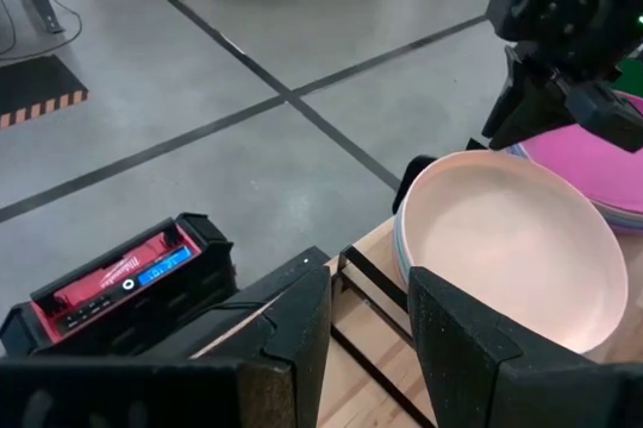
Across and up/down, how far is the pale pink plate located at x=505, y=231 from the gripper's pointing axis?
Right 0.133 m, down 0.070 m.

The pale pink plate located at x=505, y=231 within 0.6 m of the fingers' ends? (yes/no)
Yes.

